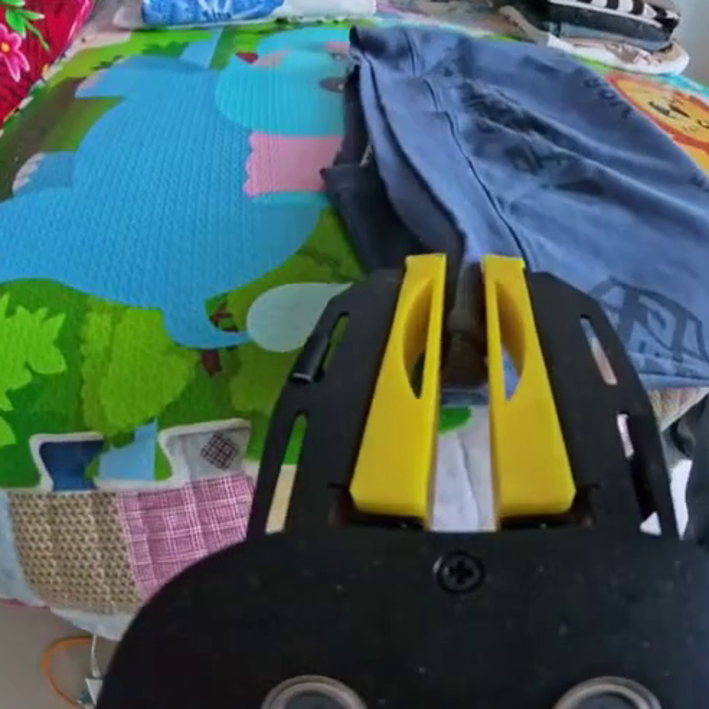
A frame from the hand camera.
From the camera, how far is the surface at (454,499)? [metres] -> 0.243 metres
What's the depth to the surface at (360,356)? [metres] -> 0.092 metres
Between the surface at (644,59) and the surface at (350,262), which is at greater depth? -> the surface at (644,59)
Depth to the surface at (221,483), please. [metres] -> 0.222 metres
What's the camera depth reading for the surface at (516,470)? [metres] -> 0.067 metres
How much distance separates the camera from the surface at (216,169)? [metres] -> 0.314 metres
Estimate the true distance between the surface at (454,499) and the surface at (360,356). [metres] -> 0.185 metres
